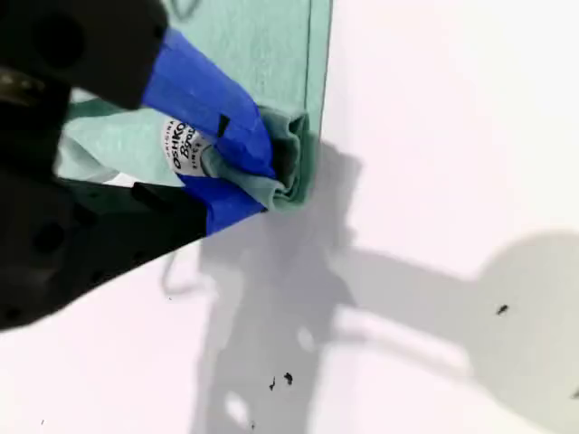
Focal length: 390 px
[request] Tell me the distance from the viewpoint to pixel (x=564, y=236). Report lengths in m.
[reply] Around 0.074 m.
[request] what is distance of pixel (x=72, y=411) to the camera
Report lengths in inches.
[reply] Roughly 8.4 in from the viewpoint.
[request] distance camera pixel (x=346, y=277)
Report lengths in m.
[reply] I'd say 0.104 m.
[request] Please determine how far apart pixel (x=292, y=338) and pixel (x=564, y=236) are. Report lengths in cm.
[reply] My estimate is 7.8 cm.
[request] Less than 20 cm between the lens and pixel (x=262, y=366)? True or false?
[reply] true
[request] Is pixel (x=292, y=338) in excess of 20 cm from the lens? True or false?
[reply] false
